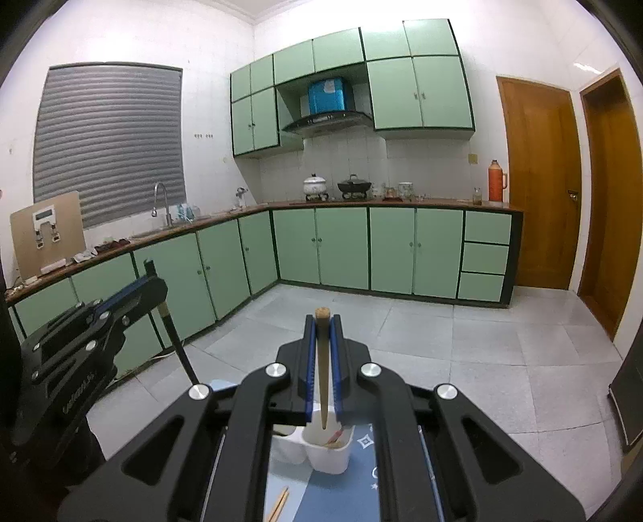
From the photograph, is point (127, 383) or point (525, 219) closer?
point (127, 383)

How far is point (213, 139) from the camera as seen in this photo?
2135mm

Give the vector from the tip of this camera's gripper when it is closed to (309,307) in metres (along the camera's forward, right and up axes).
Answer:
(1.842, -0.106, -0.329)

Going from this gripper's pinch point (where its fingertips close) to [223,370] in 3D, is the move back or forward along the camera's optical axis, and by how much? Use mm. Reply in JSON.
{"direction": "forward", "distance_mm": 1144}

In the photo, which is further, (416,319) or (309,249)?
(309,249)

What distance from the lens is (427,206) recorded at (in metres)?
1.626

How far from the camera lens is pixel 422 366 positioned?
1189mm

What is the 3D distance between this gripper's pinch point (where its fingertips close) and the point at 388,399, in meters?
0.070

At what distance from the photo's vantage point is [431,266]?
1.753 meters

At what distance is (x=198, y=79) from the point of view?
1.767 m

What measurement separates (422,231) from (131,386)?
226.7 cm

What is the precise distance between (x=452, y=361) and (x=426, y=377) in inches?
7.99

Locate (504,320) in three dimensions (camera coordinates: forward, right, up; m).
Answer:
(1.421, 1.350, -0.427)

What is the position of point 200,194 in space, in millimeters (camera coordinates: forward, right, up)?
(2117, -1176, 664)

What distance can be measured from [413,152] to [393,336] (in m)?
1.623

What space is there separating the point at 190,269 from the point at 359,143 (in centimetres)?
188.6

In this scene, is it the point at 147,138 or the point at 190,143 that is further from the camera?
the point at 190,143

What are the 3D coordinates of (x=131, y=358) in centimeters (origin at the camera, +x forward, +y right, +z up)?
(111.0, -119.8, -60.4)

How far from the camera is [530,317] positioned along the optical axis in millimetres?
1360

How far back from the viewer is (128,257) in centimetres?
111.6

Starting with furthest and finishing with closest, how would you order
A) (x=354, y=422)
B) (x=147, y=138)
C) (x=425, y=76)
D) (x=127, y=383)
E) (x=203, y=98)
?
1. (x=203, y=98)
2. (x=147, y=138)
3. (x=425, y=76)
4. (x=127, y=383)
5. (x=354, y=422)

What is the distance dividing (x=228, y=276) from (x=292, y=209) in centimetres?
82.2

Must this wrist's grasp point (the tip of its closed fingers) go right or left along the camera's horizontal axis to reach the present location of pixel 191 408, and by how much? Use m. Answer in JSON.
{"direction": "left", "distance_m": 0.039}

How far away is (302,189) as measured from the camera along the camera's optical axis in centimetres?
263.9

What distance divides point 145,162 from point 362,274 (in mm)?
2110

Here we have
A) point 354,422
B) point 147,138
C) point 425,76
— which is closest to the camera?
point 354,422

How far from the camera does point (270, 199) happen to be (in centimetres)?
286.7
